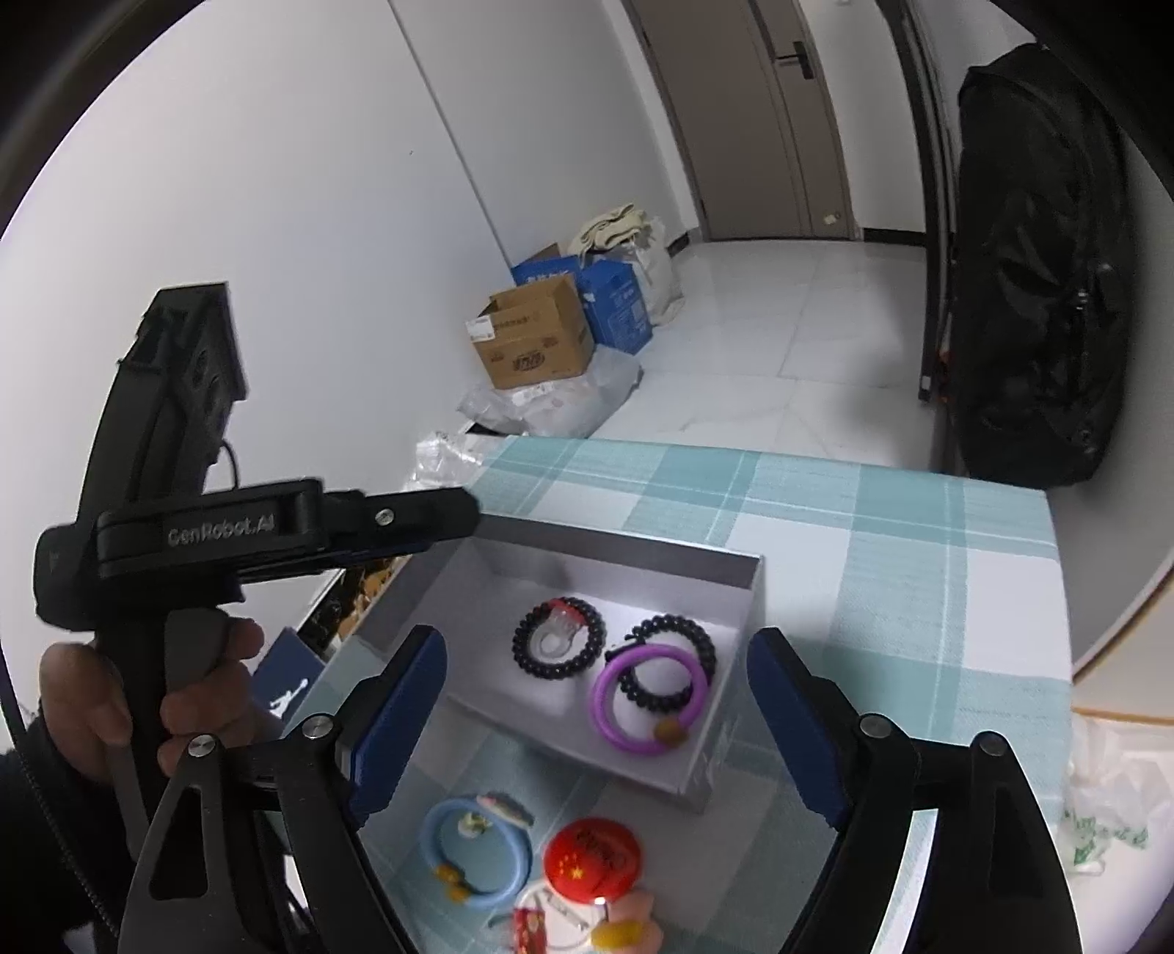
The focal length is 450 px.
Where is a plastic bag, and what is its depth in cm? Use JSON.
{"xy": [572, 405], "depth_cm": 105.1}
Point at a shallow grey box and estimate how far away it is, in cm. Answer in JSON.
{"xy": [475, 588], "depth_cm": 28.0}
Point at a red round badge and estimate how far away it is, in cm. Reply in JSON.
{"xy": [593, 859], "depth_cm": 14.7}
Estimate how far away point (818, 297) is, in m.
1.33
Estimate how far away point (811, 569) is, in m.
0.22
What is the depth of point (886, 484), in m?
0.24
